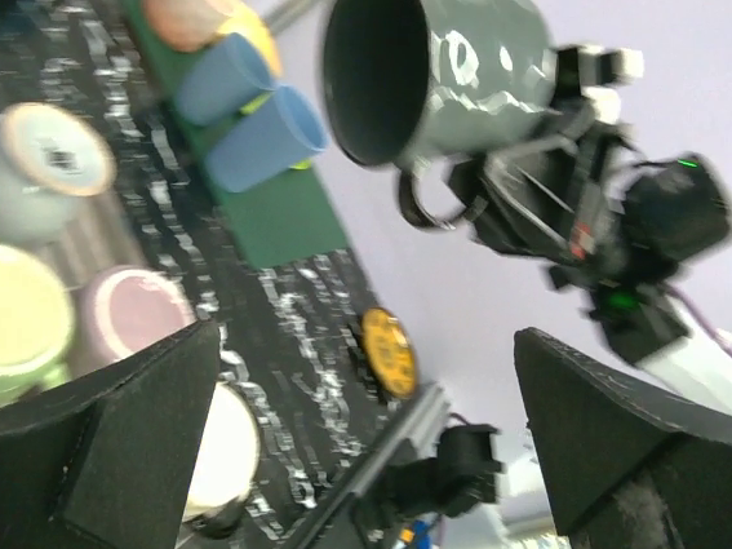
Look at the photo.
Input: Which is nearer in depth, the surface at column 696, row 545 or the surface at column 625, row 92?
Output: the surface at column 696, row 545
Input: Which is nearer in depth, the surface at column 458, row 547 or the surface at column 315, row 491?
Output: the surface at column 315, row 491
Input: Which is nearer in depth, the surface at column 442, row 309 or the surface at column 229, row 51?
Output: the surface at column 229, row 51
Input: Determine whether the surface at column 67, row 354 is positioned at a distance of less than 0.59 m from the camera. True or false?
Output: true
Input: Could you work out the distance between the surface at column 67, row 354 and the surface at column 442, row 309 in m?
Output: about 0.670 m
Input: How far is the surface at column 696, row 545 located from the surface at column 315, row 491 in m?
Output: about 0.504 m
